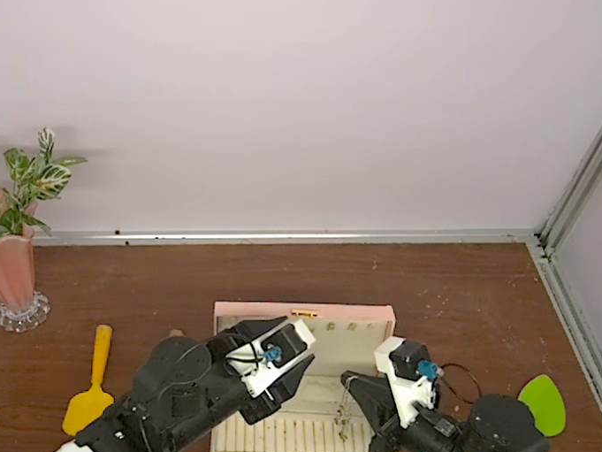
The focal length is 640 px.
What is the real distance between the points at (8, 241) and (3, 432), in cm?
29.8
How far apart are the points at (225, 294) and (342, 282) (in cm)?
22.4
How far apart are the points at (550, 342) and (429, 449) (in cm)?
55.5
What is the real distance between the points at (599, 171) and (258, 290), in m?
0.621
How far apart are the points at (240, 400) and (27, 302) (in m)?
0.556
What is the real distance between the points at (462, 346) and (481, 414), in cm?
51.2
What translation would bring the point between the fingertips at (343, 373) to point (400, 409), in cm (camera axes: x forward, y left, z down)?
-9.2, -4.0, 2.7
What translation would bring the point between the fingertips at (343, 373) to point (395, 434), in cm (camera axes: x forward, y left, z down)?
-8.6, -3.7, 5.4
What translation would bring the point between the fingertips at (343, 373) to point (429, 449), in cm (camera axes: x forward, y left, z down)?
-9.5, -7.0, 6.8
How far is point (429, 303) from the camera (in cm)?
113.9
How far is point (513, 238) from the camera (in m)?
1.263
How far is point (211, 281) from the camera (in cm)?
119.2
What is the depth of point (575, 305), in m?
1.196
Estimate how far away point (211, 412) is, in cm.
64.4
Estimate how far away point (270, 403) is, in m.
0.661
